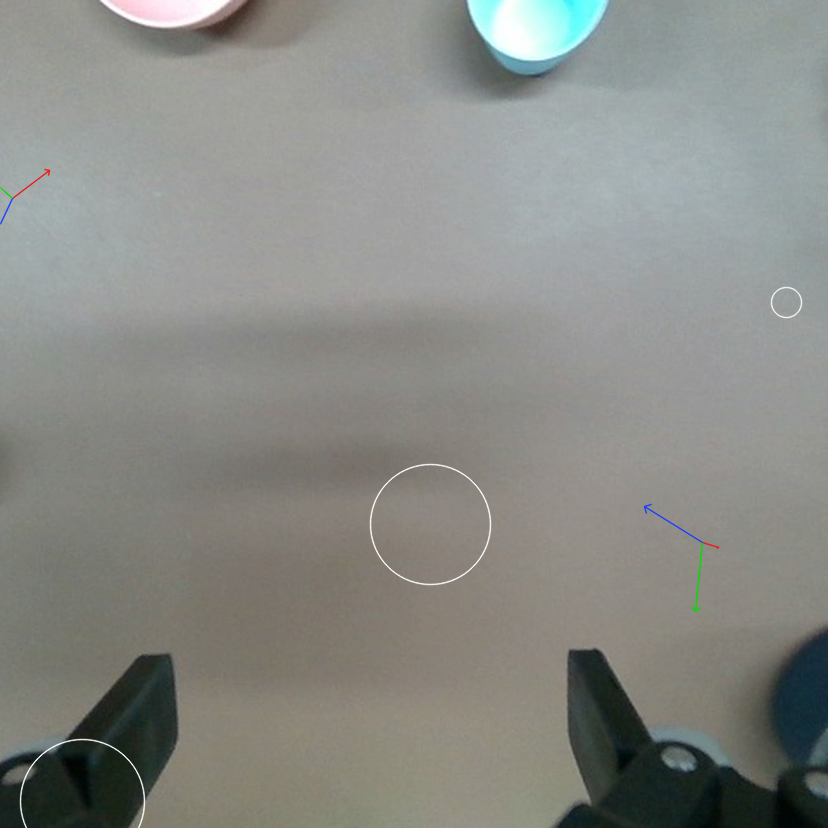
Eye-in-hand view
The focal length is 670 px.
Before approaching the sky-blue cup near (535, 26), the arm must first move four inches to the right and eleven inches up.
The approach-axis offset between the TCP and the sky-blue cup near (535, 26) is twelve inches.
